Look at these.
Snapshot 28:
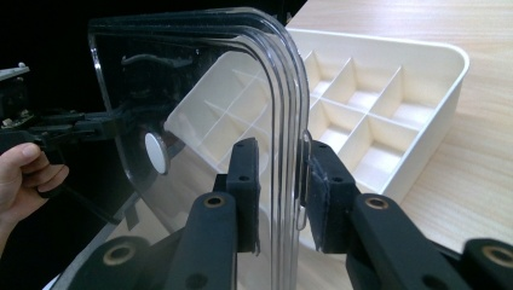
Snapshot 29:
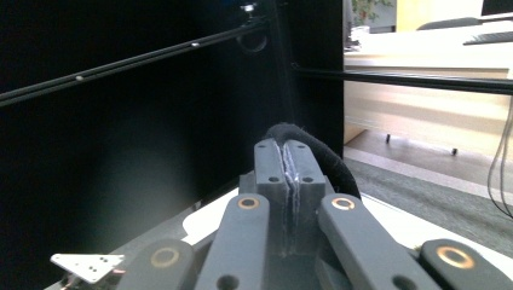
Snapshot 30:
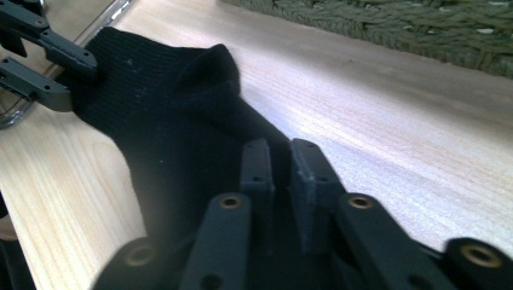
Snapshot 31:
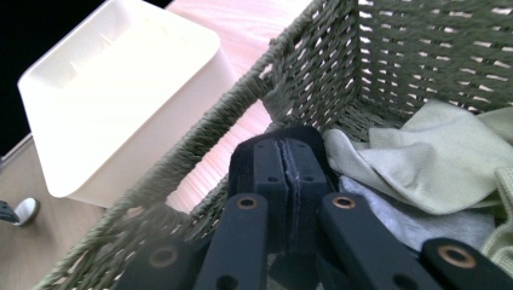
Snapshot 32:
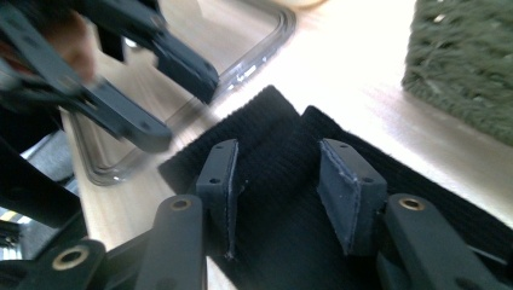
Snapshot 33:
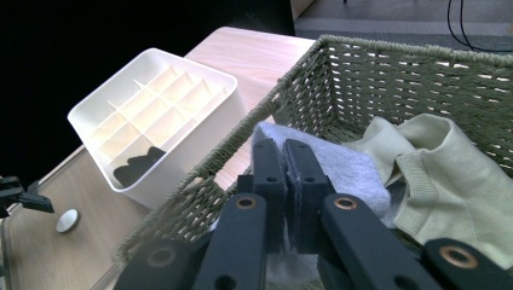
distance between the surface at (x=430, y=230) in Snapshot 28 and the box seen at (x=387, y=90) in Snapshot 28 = 132 millimeters
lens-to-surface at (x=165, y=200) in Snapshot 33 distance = 195 millimeters
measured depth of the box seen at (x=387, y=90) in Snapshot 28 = 259 millimeters
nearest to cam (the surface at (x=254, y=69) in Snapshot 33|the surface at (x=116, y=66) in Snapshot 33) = the surface at (x=254, y=69) in Snapshot 33
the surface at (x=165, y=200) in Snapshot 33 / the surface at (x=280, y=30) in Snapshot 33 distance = 1387 millimeters
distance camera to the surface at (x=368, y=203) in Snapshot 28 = 71 millimeters
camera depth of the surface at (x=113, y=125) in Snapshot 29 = 1206 millimeters
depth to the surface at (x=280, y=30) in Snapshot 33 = 1398 millimeters
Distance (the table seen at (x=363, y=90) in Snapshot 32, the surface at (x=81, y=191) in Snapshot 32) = 211 millimeters
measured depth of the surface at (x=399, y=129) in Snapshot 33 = 244 millimeters
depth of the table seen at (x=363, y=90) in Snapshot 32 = 153 millimeters
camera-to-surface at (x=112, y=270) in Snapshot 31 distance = 139 millimeters
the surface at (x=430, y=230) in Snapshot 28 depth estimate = 215 millimeters
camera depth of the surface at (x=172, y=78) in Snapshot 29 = 1306 millimeters
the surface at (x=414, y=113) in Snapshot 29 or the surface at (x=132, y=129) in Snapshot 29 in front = the surface at (x=132, y=129) in Snapshot 29
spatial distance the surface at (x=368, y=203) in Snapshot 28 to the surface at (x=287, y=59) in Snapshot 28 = 51 millimeters
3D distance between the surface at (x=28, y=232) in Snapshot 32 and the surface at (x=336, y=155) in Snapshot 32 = 1624 millimeters
